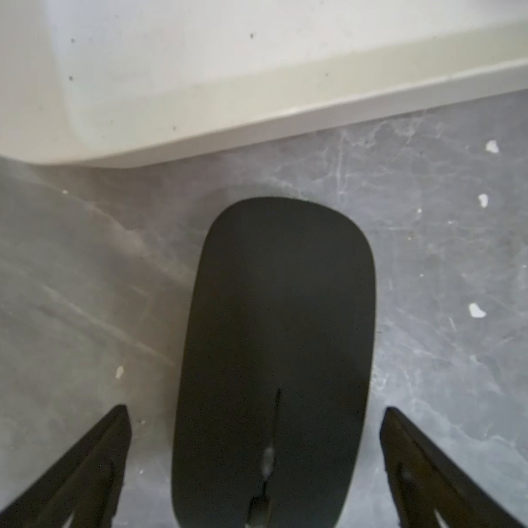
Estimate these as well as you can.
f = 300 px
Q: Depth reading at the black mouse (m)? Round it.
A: 0.10m
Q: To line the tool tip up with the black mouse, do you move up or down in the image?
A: up
